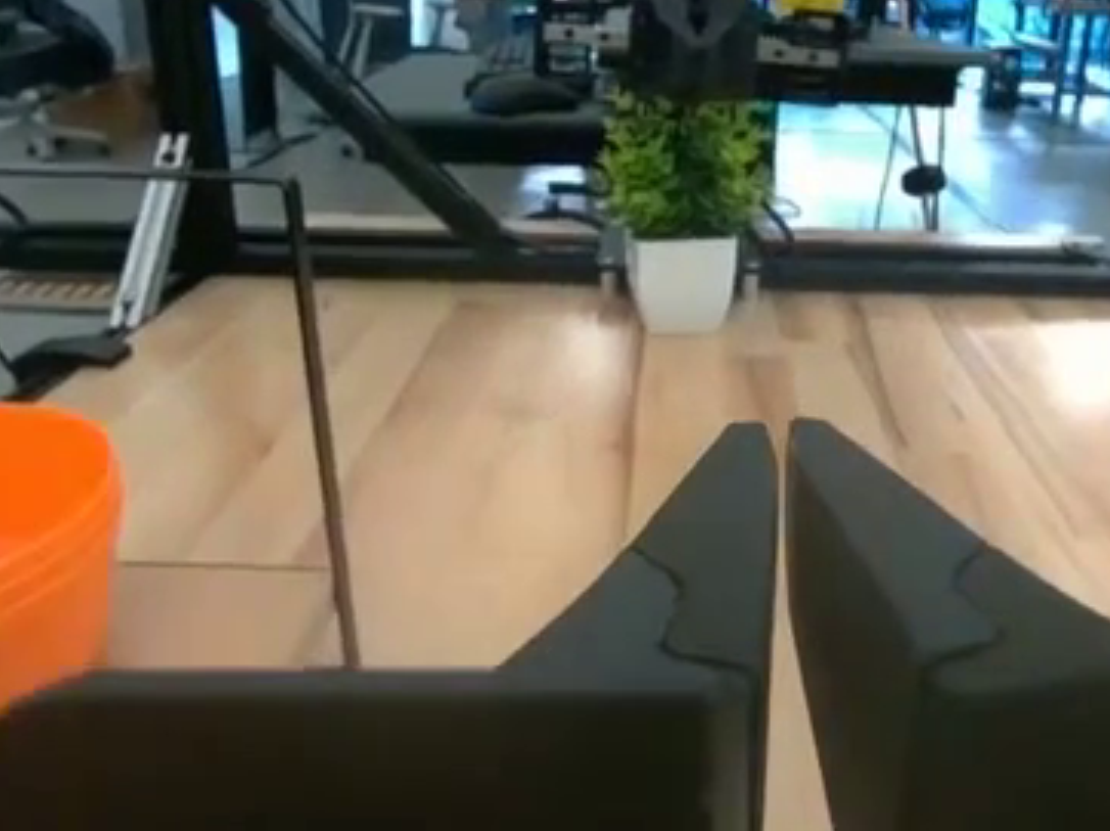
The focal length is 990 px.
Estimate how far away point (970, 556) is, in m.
0.073
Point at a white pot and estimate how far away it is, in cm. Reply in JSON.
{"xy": [679, 271], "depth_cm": 68.0}
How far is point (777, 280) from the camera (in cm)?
80.7
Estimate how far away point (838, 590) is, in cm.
8.1
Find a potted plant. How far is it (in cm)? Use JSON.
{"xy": [685, 148], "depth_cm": 65.8}
